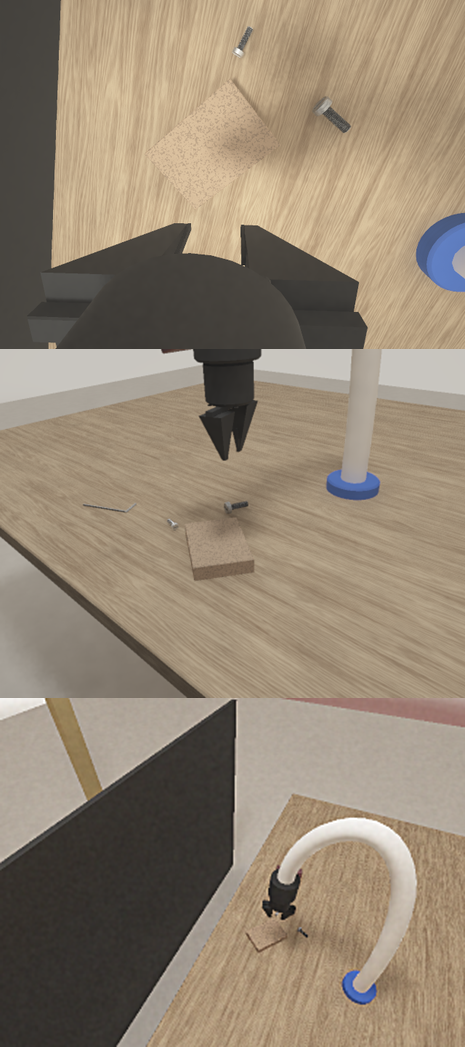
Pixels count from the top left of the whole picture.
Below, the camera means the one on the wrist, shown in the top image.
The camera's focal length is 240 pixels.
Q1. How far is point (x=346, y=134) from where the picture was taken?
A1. 243 mm

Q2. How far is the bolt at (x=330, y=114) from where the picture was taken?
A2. 225 mm

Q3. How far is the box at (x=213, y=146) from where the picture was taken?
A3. 230 mm

